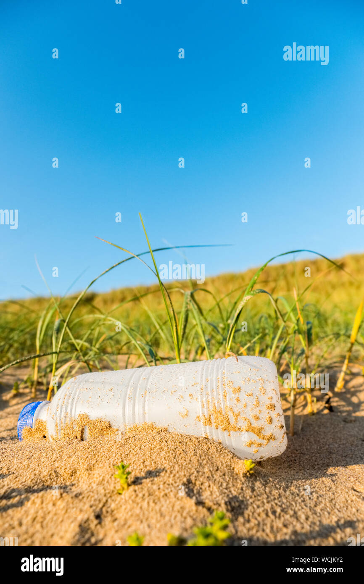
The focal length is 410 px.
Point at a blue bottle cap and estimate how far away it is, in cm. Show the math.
Pixel: (26, 417)
Edge pixels: (17, 437), (34, 402)
Span in the image = sqrt((34 - 17)^2 + (437 - 402)^2) = 39 px
Real span: about 3.7 cm
Distance from the camera = focal length * real span / span in the image = 410 * 3.7 / 39 = 38.9 cm
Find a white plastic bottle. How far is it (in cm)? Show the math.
Pixel: (179, 403)
Edge pixels: (30, 403), (280, 406)
Span in the image = sqrt((280 - 30)^2 + (406 - 403)^2) = 250 px
Real span: about 20.9 cm
Distance from the camera = focal length * real span / span in the image = 410 * 20.9 / 250 = 34.3 cm
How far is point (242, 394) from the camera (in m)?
0.331
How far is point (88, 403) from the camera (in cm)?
35.4
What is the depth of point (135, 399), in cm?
34.8
